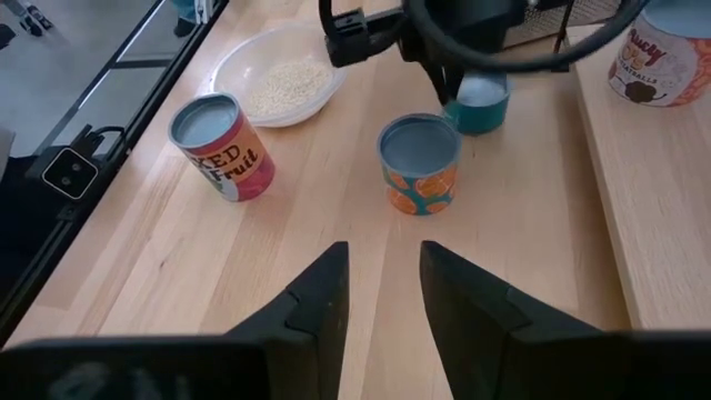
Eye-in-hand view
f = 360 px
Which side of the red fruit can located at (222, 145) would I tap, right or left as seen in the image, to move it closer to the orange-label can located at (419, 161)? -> left
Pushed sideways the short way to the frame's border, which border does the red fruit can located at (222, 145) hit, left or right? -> left
